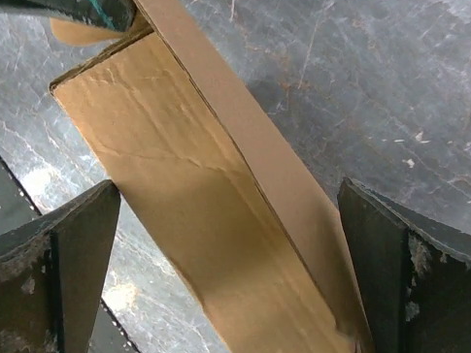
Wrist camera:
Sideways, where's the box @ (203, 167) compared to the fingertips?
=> left: 0.4 inches
